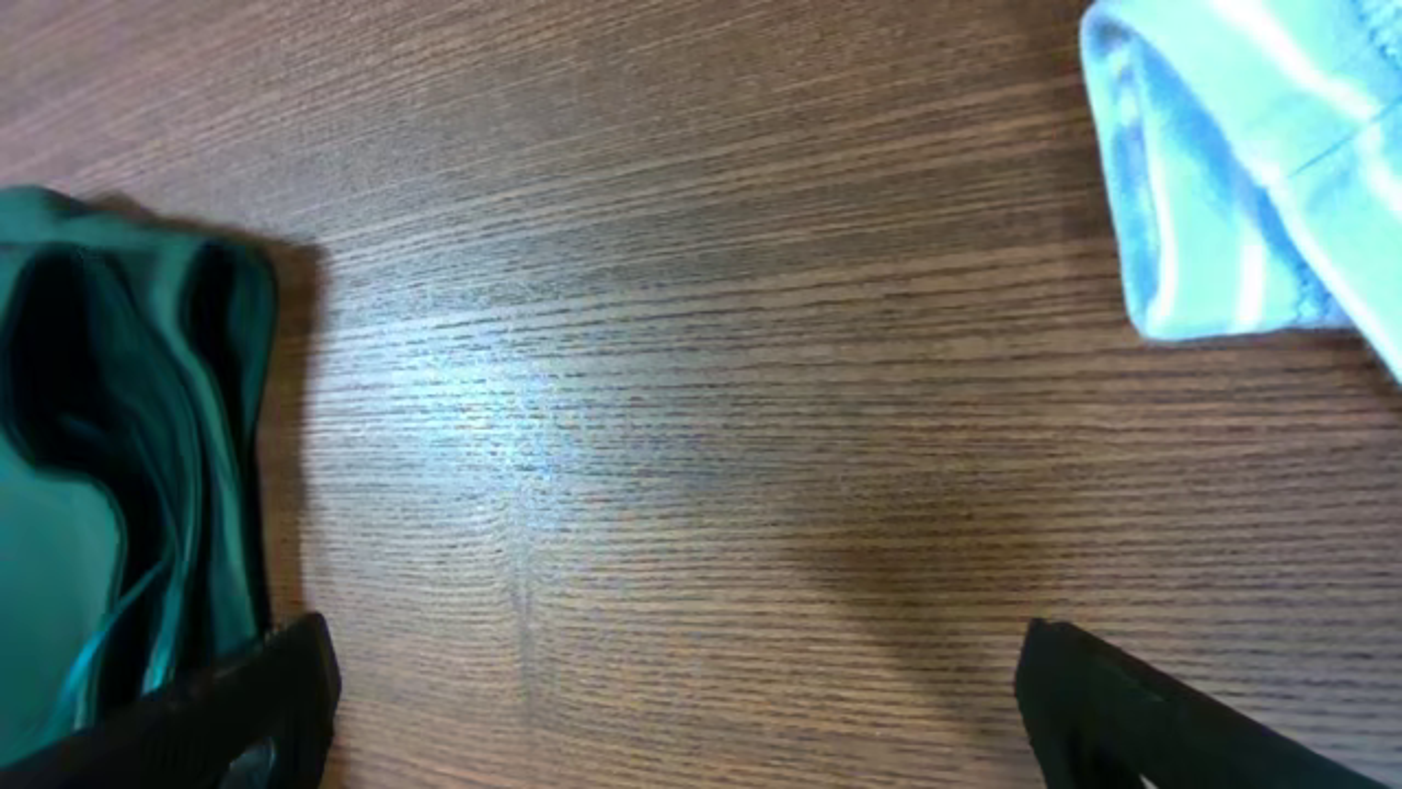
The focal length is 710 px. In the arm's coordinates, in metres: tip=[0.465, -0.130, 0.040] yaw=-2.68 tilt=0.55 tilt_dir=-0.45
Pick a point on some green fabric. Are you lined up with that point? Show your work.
Green fabric: pixel (139, 303)
Going straight down, the gripper lands at: (784, 566)
Offset right in the image ~ -0.162 m
Offset up in the image ~ 0.057 m
Image right, in the arm's axes = (cos(yaw), sin(yaw)) = (cos(-2.68), sin(-2.68)) = (-0.895, -0.445)
Image up, in the arm's axes = (-sin(yaw), cos(yaw)) = (0.445, -0.895)
Move = offset right * image right + offset up * image up = -0.162 * (-0.895, -0.445) + 0.057 * (0.445, -0.895) = (0.170, 0.021) m
Target = tip + move = (0.465, -0.130) + (0.170, 0.021) = (0.635, -0.109) m
Distance to move = sqrt(0.170**2 + 0.021**2) = 0.171 m
Lined up (within 0.02 m)? 0.171 >= 0.02, so no
